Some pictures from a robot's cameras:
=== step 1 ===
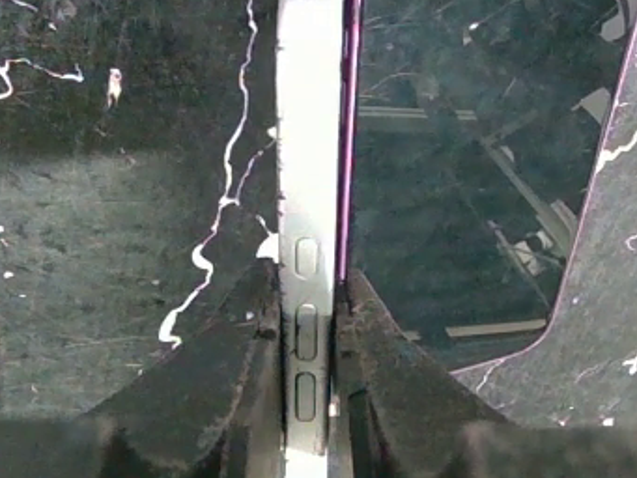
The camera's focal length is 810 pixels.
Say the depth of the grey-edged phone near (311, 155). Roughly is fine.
10 centimetres
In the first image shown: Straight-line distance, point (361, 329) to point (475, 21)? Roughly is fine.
8 centimetres
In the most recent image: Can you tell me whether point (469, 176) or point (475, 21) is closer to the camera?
point (475, 21)
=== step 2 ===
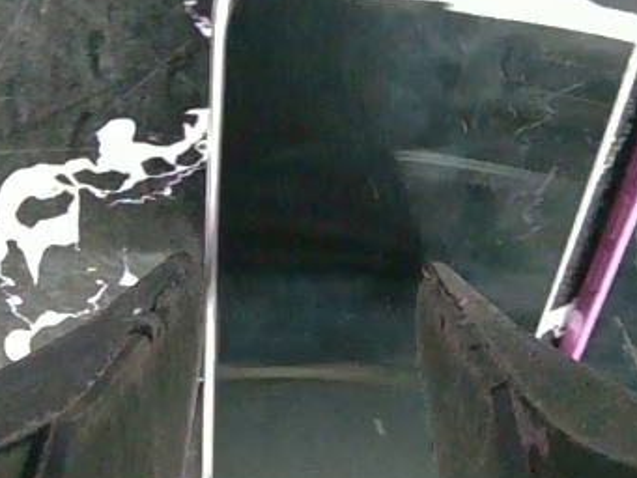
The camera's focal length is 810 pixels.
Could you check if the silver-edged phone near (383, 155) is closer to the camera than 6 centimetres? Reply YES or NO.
NO
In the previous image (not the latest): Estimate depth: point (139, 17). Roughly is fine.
15 centimetres
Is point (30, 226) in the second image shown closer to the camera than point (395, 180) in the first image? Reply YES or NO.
YES
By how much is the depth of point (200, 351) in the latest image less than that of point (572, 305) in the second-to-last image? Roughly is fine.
9 centimetres
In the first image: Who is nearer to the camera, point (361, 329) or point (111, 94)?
point (361, 329)
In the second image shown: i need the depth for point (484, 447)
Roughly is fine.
9 centimetres
